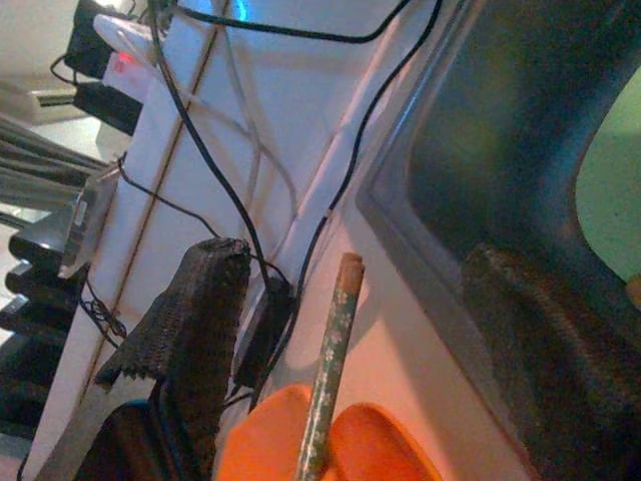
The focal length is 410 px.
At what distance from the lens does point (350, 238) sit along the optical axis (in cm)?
40.4

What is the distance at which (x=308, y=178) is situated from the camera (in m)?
0.478

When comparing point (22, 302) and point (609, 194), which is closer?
point (609, 194)

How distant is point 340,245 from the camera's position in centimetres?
42.4

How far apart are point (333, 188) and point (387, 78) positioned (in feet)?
0.447

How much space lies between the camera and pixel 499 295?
0.283ft

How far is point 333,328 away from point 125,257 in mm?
417

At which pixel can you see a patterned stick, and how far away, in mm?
[329,375], 130 mm

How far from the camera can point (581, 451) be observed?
0.206ft

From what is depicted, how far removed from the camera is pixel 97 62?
1.477ft

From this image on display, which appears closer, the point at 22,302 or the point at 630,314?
the point at 630,314

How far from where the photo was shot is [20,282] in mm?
541

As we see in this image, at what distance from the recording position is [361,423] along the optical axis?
19.6 cm

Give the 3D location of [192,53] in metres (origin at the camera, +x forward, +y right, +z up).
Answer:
(0.391, -0.128, 0.185)

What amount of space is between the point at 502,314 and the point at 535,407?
19 mm

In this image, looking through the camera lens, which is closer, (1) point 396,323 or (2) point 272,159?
(1) point 396,323

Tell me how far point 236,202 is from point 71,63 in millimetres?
259

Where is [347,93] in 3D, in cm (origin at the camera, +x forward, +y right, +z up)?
(44.4, 2.7, 16.5)
